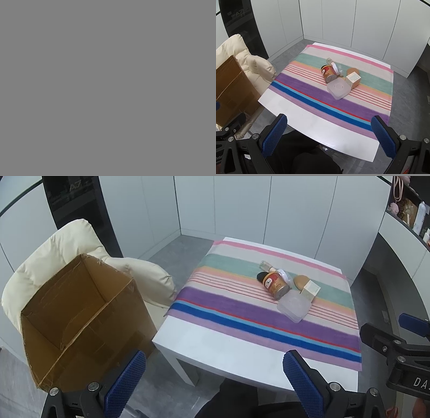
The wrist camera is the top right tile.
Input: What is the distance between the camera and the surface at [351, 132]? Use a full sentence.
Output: The depth of the surface at [351, 132] is 31.7 centimetres.
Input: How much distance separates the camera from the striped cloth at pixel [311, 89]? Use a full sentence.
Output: The range from the camera to the striped cloth at pixel [311, 89] is 43.6 centimetres.
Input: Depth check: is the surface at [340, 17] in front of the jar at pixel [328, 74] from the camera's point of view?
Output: no
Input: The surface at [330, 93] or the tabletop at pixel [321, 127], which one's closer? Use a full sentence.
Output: Between the tabletop at pixel [321, 127] and the surface at [330, 93], the one closer to the camera is the tabletop at pixel [321, 127].
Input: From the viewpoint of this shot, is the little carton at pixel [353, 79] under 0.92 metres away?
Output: yes
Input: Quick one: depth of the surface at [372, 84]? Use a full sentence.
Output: In camera coordinates, the surface at [372, 84] has a depth of 43.7 centimetres.
